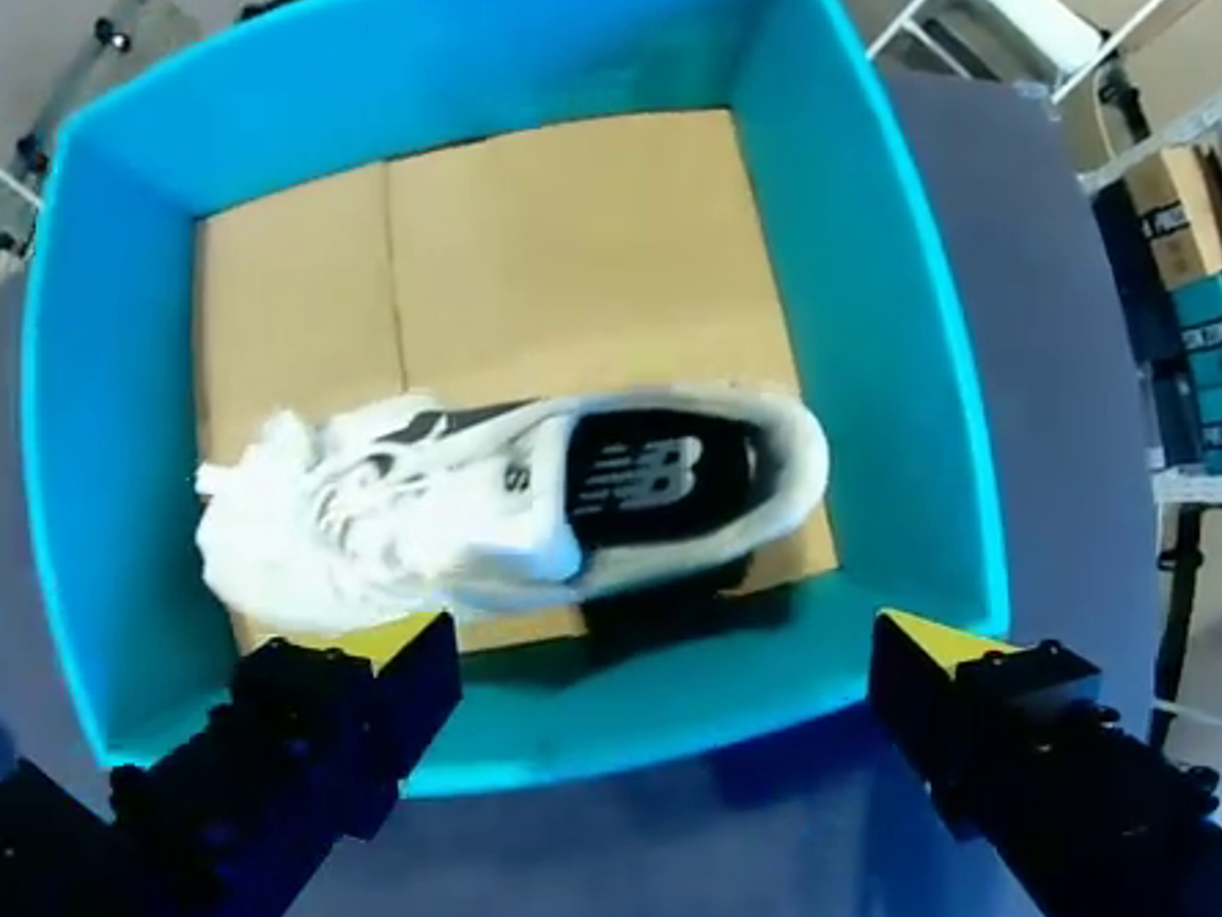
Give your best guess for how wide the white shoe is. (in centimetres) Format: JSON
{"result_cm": 6.8}
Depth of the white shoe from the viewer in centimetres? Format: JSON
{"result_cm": 17.1}
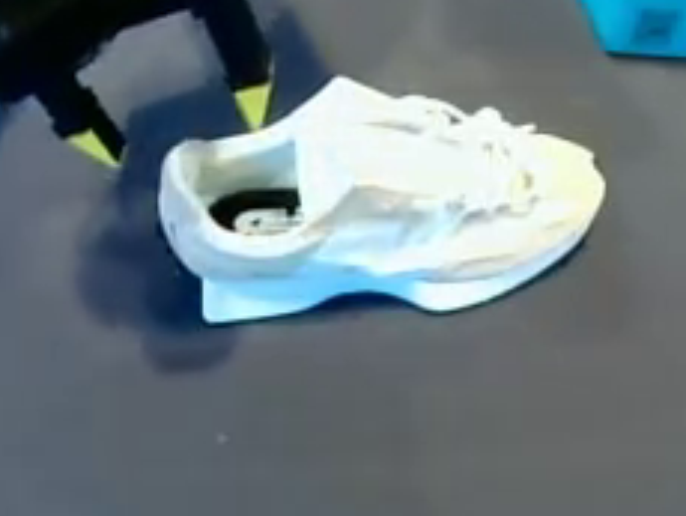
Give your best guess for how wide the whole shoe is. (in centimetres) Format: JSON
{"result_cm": 12.8}
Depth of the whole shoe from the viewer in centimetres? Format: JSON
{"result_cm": 32.7}
